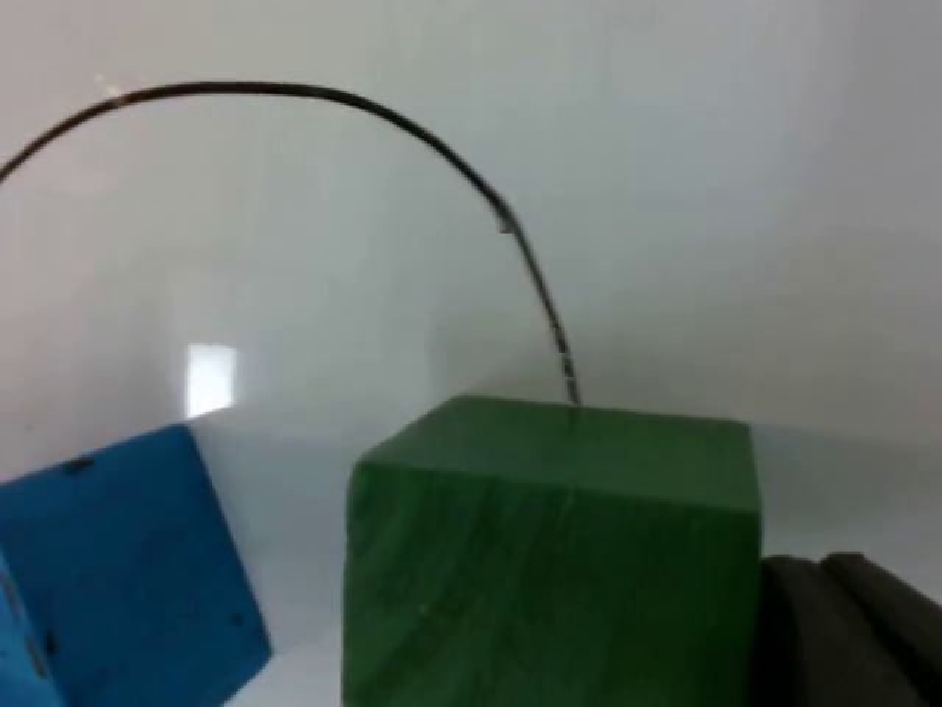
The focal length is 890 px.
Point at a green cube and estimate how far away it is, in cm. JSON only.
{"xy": [551, 556], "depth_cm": 10.6}
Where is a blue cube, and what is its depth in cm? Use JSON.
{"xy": [128, 610], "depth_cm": 14.4}
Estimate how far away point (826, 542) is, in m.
0.146
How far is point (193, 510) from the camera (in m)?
0.166
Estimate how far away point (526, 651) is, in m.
0.107
